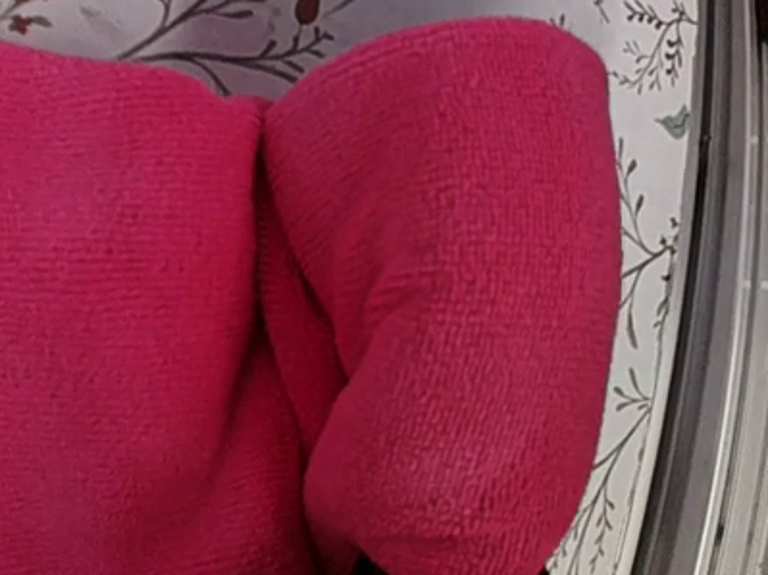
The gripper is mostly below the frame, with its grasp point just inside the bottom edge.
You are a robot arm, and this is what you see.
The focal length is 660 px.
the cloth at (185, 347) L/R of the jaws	left
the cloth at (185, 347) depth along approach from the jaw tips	0.013m
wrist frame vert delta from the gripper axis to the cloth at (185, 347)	up by 0.034m
